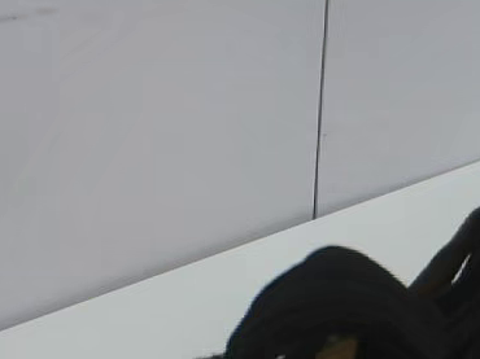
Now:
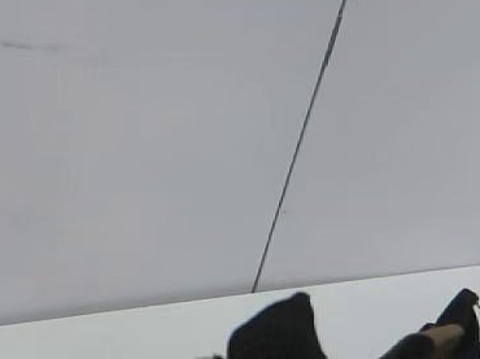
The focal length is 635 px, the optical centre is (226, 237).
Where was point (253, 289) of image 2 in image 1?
[314, 215]
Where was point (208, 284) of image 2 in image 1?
[266, 221]
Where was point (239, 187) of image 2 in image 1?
[273, 113]
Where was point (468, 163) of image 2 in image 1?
out of view
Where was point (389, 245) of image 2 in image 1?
[446, 137]
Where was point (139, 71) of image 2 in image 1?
[140, 16]
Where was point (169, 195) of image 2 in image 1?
[203, 138]
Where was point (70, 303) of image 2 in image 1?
[135, 270]
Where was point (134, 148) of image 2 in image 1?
[155, 98]
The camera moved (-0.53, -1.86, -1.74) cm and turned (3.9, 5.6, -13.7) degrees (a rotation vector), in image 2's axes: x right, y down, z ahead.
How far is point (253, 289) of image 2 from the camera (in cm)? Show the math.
Match in image 1: (314, 215)
Lens distortion: small
Without the rotation = (314, 215) rotated by (-3.9, -5.6, 13.7) degrees = (250, 272)
Disparity in y = 272 − 289 = -17 px
Pixels from centre = 272 − 237 = 35 px
Depth = (focal length × move down − pixels from centre × move ahead) / disparity = (635 × (-1.86) − 35 × (-1.74)) / (-17) = (-1181.1 − (-60.9)) / (-17) = -1120.2 / (-17) = 65.9 cm
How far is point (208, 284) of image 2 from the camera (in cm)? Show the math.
Match in image 1: (266, 221)
Lens distortion: small
Without the rotation = (266, 221) rotated by (-3.9, -5.6, 13.7) degrees = (202, 266)
Disparity in y = 266 − 284 = -18 px
Pixels from centre = 266 − 237 = 29 px
Depth = (focal length × move down − pixels from centre × move ahead) / disparity = (635 × (-1.86) − 29 × (-1.74)) / (-18) = (-1181.1 − (-50.46)) / (-18) = -1130.64 / (-18) = 62.8 cm
